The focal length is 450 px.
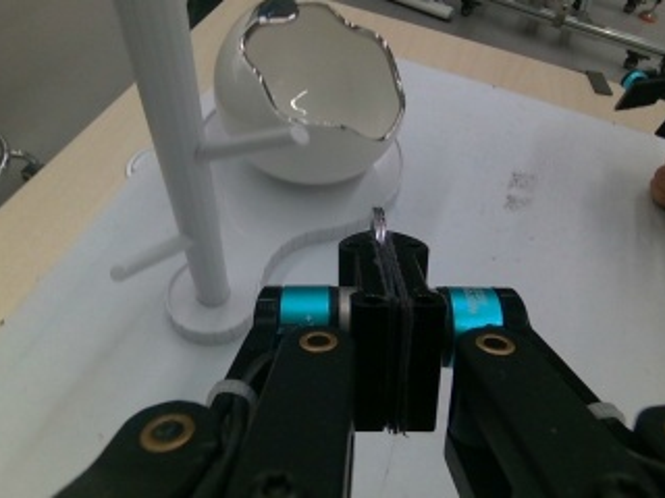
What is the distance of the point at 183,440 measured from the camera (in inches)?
2.13

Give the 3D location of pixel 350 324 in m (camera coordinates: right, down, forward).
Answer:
(0.003, 0.014, 0.084)

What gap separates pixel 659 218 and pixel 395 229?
0.237m

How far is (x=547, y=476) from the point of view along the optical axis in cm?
4.6

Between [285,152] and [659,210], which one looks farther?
[659,210]

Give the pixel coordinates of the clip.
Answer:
(379, 220)

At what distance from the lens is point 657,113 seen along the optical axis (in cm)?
50.4

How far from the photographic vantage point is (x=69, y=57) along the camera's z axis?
1447mm

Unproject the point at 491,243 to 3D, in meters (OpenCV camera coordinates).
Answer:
(0.123, -0.004, 0.348)

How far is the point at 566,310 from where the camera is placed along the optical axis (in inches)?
12.59

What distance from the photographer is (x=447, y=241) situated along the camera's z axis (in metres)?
0.344

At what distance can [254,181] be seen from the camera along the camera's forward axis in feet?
1.112

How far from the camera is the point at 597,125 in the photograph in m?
0.452

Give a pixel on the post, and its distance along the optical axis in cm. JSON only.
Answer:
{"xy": [175, 156], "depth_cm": 17.4}

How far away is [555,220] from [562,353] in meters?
0.120

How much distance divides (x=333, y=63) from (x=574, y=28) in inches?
73.96

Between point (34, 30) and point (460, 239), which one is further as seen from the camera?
point (34, 30)

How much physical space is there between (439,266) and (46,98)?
1.433 m

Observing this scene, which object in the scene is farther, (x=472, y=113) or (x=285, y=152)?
(x=472, y=113)
